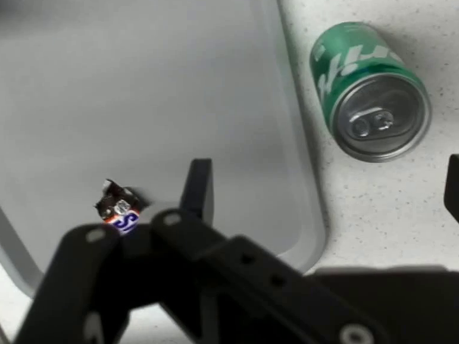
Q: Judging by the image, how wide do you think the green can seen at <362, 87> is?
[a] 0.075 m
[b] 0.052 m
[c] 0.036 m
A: b
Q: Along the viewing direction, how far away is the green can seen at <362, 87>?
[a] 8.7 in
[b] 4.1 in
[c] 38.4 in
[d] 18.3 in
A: a
